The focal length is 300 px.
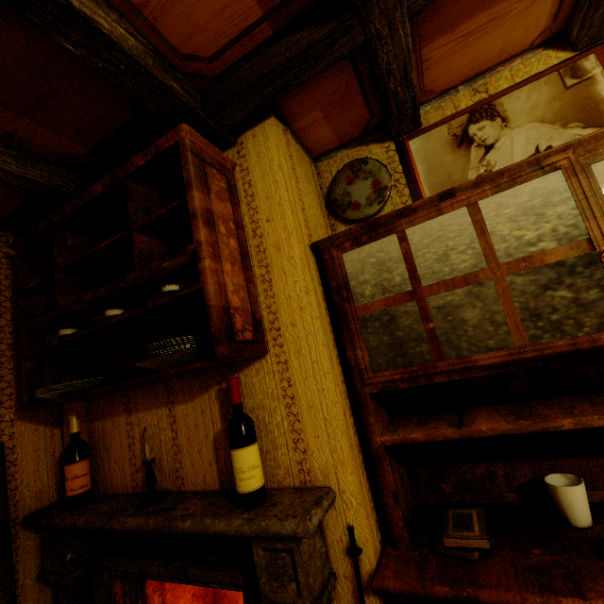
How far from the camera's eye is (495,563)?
96cm

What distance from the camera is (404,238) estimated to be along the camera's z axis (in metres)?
1.18

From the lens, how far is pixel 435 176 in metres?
1.60

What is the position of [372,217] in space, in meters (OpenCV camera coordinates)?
(0.41, -0.49, 1.74)

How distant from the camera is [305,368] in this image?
1224mm

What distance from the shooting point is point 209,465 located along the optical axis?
1.38m

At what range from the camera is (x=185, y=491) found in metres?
1.43

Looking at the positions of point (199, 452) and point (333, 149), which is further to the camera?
point (333, 149)

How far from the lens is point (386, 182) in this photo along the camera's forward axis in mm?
1686

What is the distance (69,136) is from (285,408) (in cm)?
157

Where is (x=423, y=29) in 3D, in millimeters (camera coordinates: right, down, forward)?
(507, -1138, 1263)

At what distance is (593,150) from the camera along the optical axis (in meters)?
0.97

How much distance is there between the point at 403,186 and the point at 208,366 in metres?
1.39

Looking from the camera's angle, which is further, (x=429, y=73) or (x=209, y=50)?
(x=429, y=73)

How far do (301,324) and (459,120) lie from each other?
1.36 meters

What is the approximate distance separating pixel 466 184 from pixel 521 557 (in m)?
1.25

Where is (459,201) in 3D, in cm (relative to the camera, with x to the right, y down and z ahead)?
(57, -36, 109)

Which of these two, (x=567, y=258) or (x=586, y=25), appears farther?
(x=586, y=25)

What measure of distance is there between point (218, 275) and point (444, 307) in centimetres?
85

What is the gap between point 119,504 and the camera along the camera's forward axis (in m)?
1.46

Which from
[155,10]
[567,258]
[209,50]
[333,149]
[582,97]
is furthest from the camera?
[333,149]

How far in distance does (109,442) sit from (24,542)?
0.64 meters

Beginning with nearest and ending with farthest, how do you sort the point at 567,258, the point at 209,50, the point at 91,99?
the point at 567,258
the point at 209,50
the point at 91,99
